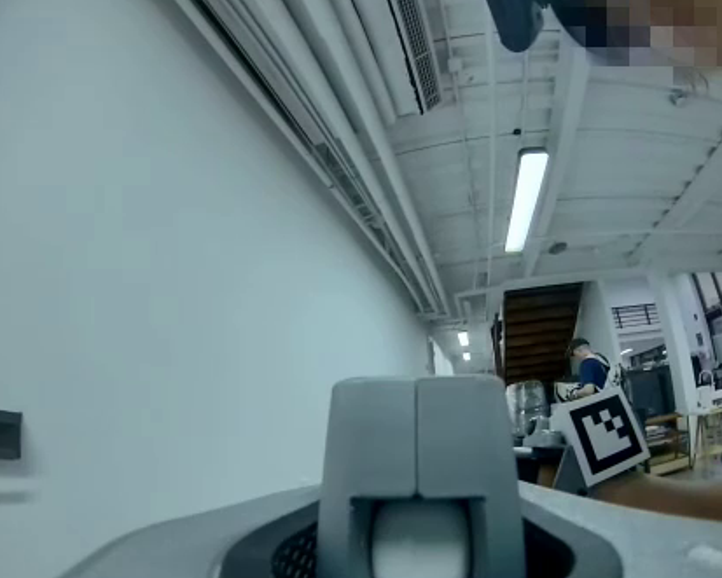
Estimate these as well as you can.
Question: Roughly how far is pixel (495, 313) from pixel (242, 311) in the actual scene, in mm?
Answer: 3823 mm.

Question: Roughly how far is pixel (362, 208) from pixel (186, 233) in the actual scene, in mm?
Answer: 1504 mm.

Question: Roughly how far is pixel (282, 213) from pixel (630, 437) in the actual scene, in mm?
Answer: 1560 mm.

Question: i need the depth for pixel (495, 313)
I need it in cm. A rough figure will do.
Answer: 385 cm.

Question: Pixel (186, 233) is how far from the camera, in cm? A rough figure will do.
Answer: 90 cm.

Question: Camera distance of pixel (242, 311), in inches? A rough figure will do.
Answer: 42 in.

